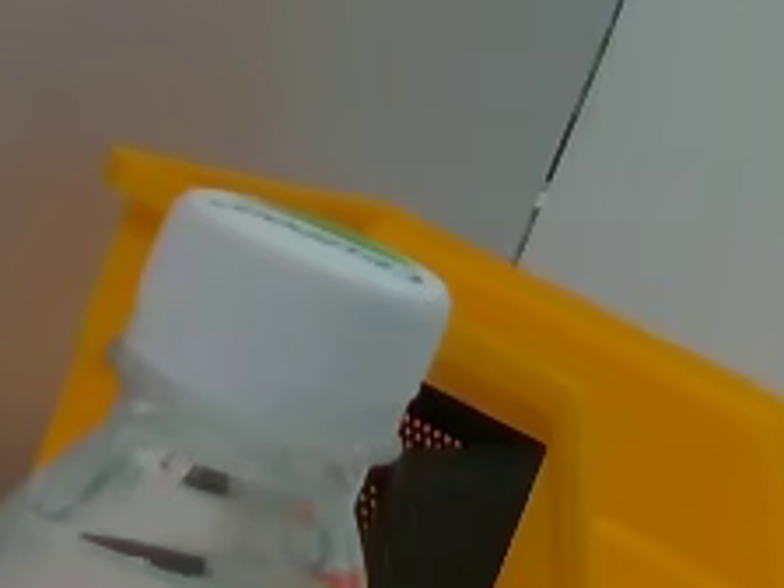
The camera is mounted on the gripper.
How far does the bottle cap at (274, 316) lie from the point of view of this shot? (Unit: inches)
That's 8.3 inches.
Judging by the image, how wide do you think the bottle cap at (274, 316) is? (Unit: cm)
It's about 3.0 centimeters across.
